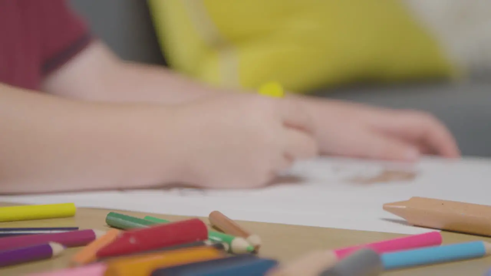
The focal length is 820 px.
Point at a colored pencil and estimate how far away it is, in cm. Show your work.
Location: (172, 248)
Edges: (97, 259), (223, 243)
Size in pixels = √((223 - 97)² + (259 - 243)²) = 127 px
Physical size ≈ 5.3 cm
Depth = focal length · physical size / size in pixels = 820 · 5.3 / 127 = 34.2 cm
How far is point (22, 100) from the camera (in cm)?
47.4
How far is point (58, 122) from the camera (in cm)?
47.8
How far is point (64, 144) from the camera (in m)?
0.480
